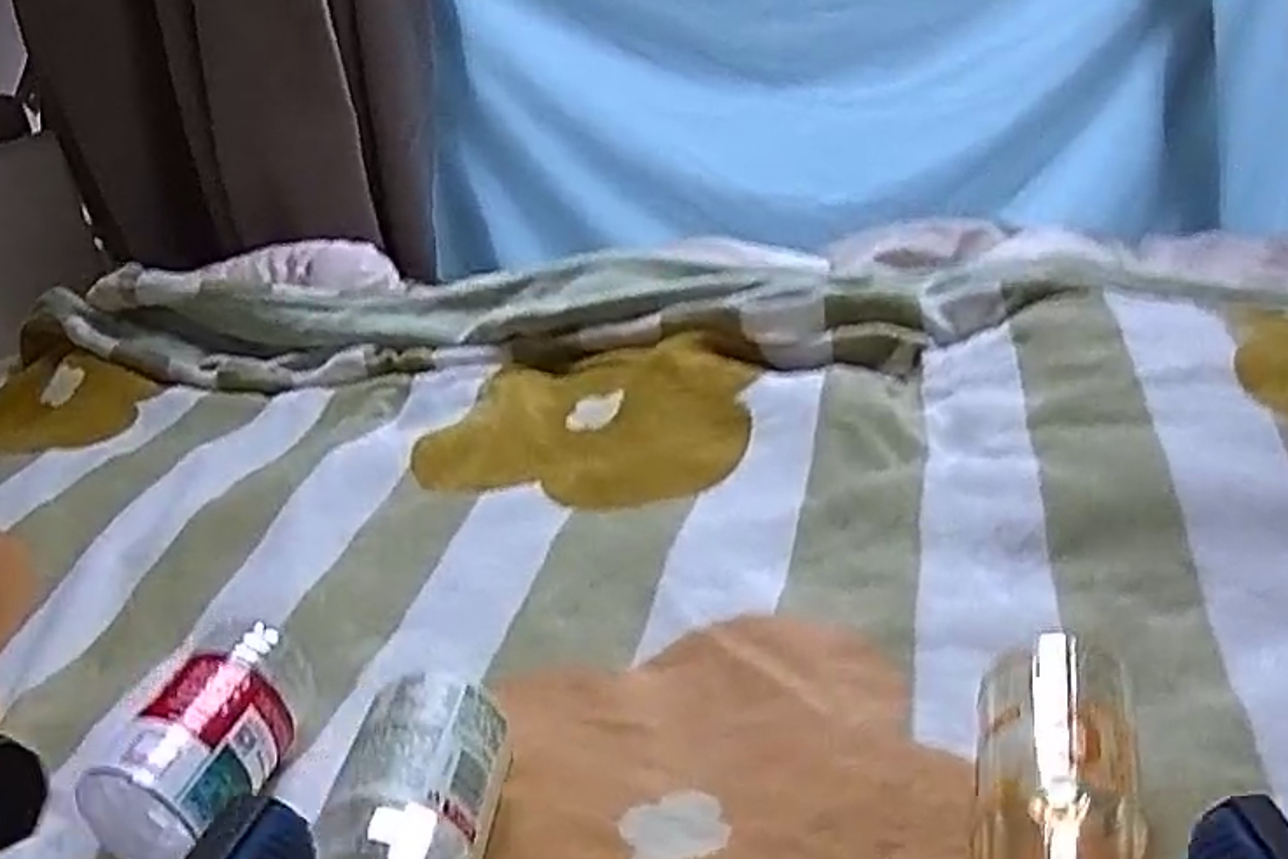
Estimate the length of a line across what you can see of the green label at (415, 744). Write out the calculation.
True size ≈ 5.5 cm
Edges: (361, 726), (499, 772)
Apparent size = √((499 − 361)² + (772 − 726)²) = 145 px
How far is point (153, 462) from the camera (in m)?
0.736
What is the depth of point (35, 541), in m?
0.622
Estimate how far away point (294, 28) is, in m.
1.024
